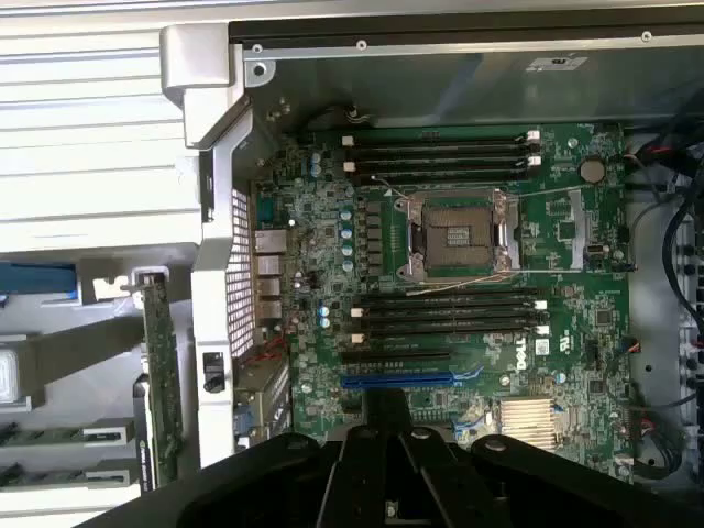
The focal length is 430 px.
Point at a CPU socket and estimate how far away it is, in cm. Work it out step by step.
Position in the image: (460, 230)
Edge pixels: (407, 237), (512, 234)
Size in pixels = √((512 − 407)² + (237 − 234)²) = 105 px
Actual size ≈ 8.5 cm
Depth = focal length × actual size ÷ size in pixels = 430 × 8.5 ÷ 105 = 34.8 cm
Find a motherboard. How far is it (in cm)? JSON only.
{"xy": [446, 264], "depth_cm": 35.7}
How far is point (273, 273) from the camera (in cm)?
33.3
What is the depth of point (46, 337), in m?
0.268
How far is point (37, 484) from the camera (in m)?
0.370
